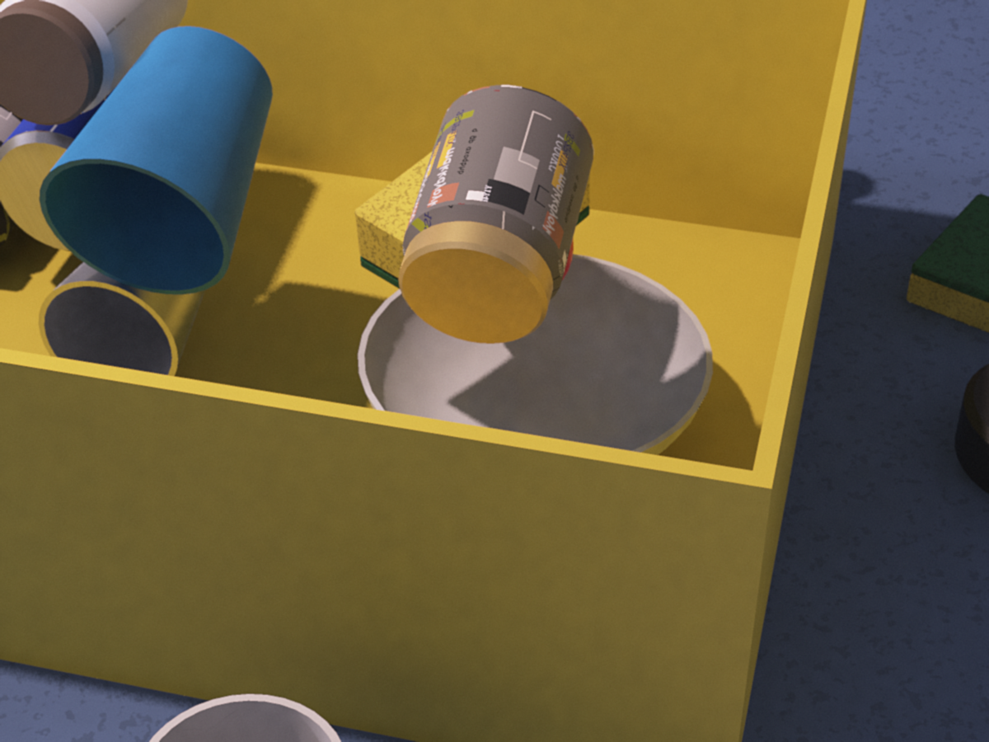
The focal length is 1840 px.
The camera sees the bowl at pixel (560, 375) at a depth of 927 millimeters.
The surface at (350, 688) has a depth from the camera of 744 millimeters.
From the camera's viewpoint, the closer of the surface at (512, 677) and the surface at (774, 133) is the surface at (512, 677).
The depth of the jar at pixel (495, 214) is 740 millimeters.
